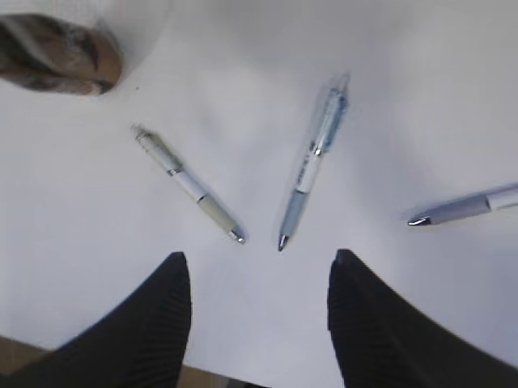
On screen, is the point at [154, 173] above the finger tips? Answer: yes
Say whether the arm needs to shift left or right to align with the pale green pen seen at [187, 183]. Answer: left
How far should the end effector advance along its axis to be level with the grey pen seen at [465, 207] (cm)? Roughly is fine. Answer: ~15 cm
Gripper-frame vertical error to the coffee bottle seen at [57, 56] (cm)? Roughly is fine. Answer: 3 cm up
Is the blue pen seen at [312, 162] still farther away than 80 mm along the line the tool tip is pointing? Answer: yes
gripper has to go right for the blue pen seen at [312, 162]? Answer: yes
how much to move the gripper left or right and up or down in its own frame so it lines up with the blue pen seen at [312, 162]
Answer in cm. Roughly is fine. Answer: 5 cm to the right, 5 cm down
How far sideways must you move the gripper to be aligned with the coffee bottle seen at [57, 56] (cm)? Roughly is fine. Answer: 15 cm to the left
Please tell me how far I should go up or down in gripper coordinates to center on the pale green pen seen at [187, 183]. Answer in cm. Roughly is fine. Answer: 8 cm down
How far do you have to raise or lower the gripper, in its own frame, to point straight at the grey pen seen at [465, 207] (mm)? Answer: 65 mm down
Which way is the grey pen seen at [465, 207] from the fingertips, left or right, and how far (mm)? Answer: 153 mm to the right
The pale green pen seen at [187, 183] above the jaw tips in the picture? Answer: yes
